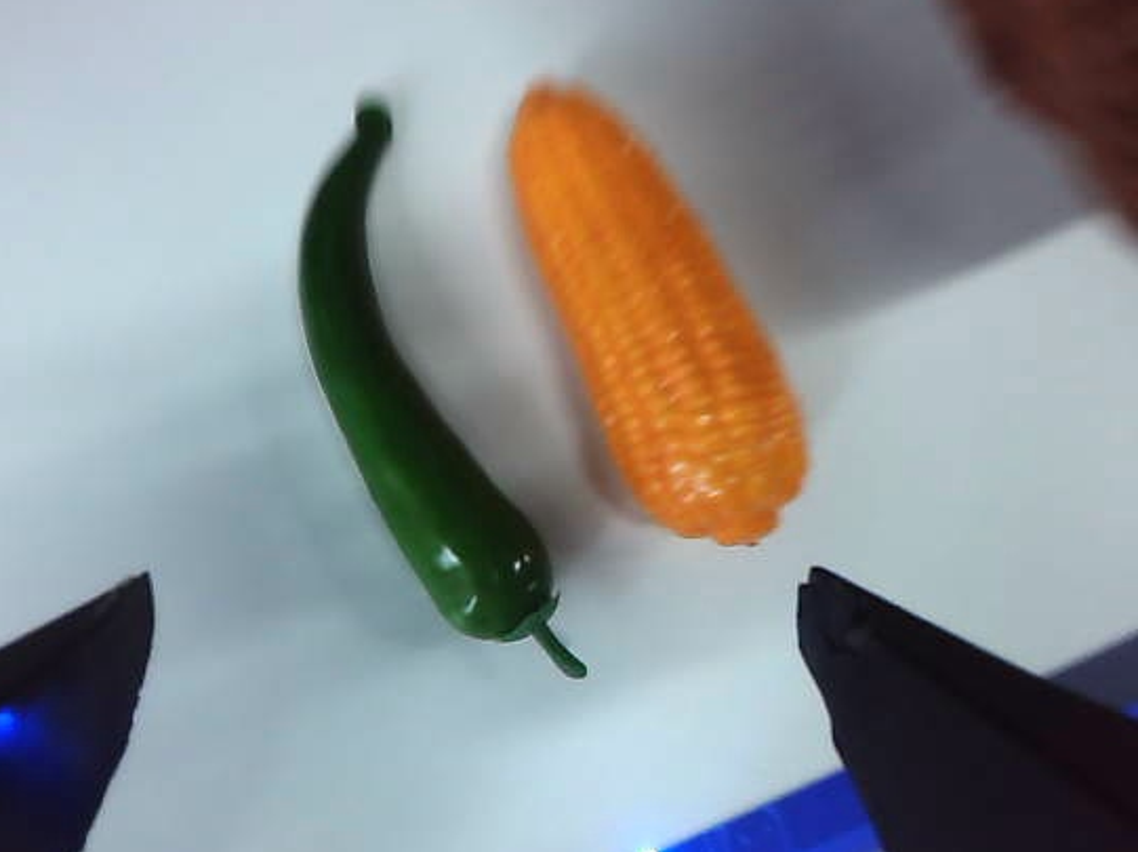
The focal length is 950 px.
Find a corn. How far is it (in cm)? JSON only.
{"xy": [655, 316], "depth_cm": 22.3}
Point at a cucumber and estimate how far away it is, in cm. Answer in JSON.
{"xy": [404, 413], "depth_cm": 23.9}
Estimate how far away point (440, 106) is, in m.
0.298
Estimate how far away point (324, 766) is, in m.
0.261
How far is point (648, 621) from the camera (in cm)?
26.7
